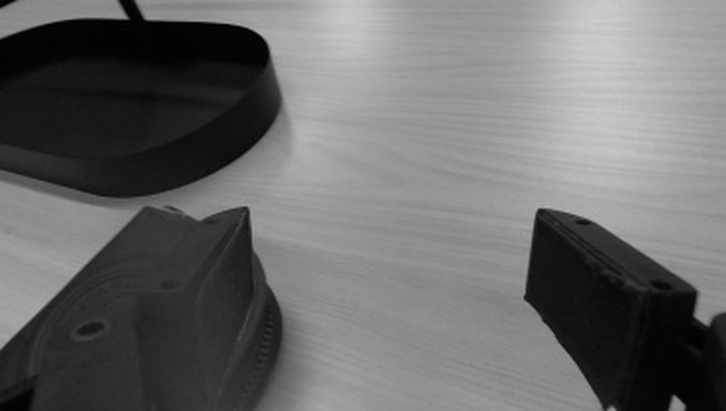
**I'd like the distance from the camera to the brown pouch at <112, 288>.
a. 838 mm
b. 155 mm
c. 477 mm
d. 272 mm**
b

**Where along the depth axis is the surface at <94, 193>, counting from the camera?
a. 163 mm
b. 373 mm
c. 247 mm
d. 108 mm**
c

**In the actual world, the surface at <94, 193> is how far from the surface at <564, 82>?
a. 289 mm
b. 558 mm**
a

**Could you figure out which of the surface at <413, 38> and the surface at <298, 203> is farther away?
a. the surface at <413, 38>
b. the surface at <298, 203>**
a

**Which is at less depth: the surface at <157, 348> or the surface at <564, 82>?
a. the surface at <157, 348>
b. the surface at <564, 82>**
a

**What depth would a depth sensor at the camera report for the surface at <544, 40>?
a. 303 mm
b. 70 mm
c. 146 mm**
a

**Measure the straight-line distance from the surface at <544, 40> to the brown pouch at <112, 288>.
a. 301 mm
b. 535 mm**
a

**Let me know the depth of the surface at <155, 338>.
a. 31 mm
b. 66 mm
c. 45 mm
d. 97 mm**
b

